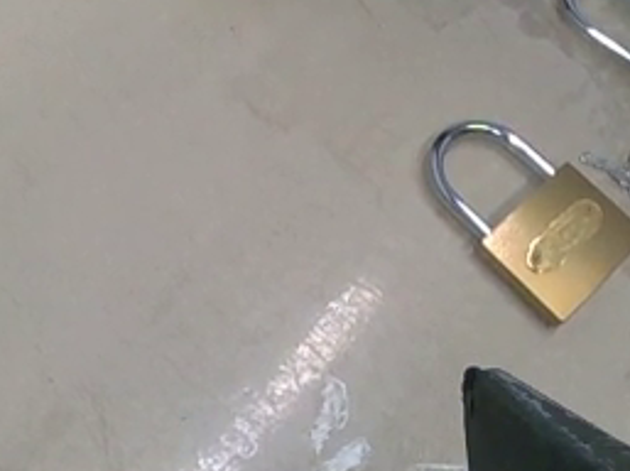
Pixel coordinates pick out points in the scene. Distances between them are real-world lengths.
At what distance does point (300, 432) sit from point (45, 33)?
22.6 centimetres

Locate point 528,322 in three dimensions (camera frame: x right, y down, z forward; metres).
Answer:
(0.094, 0.039, 0.438)

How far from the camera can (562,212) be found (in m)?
0.449

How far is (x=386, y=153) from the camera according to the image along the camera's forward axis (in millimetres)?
462

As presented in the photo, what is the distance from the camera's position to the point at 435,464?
0.401 meters

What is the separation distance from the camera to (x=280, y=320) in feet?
1.362

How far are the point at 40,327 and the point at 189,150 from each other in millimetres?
108

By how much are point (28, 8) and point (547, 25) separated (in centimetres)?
26.9

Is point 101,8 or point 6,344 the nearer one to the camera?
point 6,344

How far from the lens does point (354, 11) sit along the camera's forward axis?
49.6cm

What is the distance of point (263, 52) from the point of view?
474 mm

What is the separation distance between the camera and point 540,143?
482mm

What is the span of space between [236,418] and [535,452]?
0.286 m

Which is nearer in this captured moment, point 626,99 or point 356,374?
point 356,374

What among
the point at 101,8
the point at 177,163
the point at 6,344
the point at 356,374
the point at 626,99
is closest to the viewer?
the point at 6,344

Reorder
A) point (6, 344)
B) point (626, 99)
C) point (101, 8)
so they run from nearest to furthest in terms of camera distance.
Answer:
point (6, 344) → point (101, 8) → point (626, 99)

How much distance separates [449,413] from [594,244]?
105 millimetres

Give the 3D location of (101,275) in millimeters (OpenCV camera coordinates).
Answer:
(-93, 17, 407)

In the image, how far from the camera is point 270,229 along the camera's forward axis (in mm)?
433

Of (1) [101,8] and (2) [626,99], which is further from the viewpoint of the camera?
(2) [626,99]

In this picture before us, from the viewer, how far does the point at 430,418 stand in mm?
410

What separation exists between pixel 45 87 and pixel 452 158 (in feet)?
0.648

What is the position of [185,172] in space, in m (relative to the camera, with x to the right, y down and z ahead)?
(-0.060, -0.029, 0.437)
